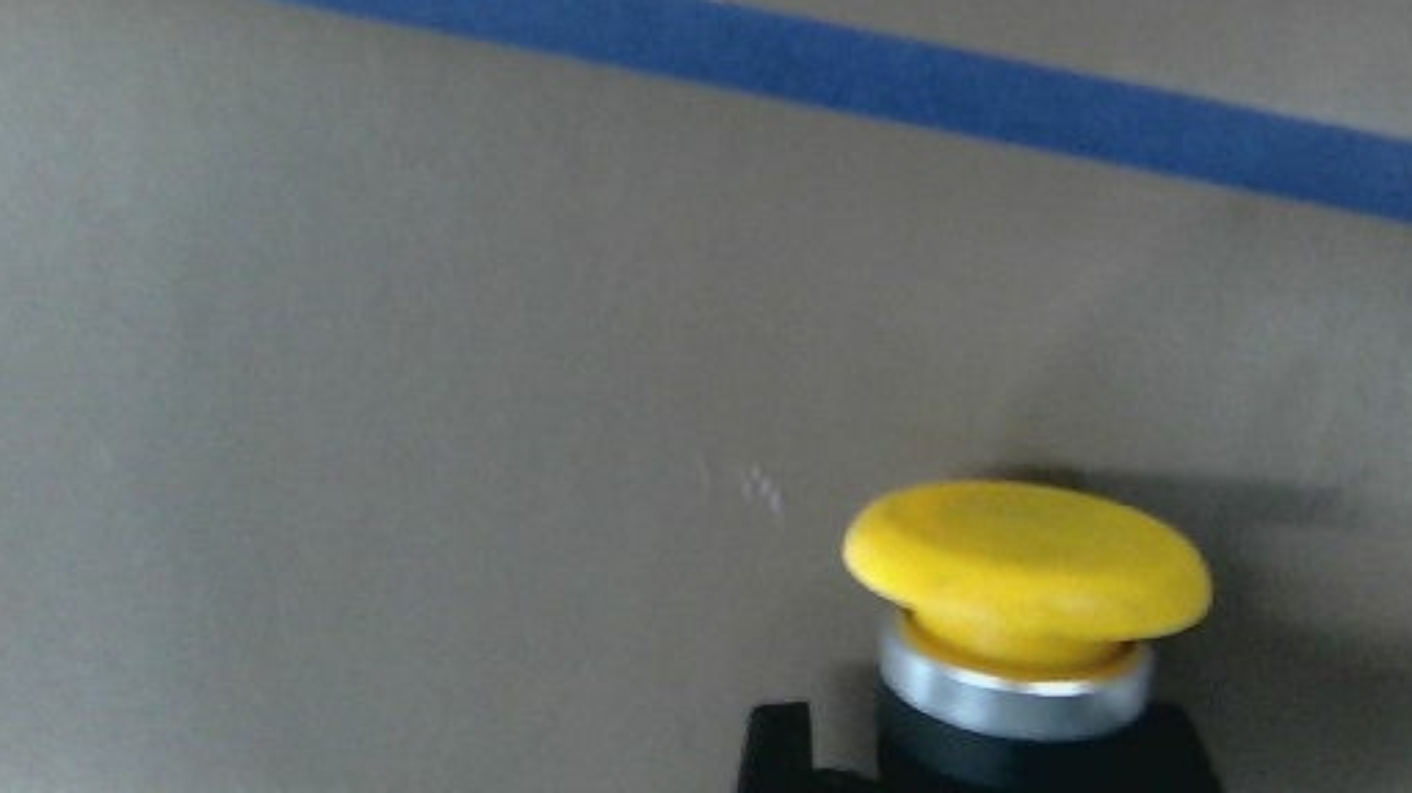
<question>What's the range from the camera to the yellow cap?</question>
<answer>134 millimetres</answer>
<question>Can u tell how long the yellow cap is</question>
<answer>40 millimetres</answer>
